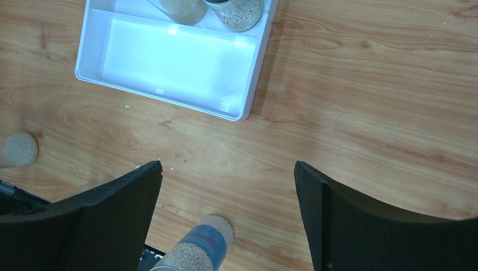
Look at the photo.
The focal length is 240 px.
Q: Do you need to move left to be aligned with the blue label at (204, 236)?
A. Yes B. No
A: A
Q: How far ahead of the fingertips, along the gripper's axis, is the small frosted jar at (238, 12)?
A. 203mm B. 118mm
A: A
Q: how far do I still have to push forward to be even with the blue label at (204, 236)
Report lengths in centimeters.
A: 1.3cm
